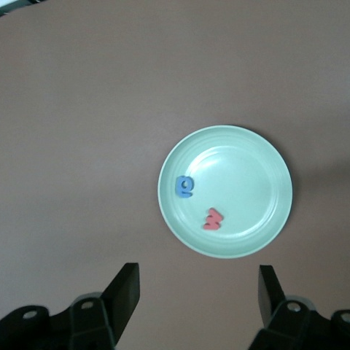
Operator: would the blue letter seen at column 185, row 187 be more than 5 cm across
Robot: Nope
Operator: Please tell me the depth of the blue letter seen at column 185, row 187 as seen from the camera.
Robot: Close to 44.6 cm.
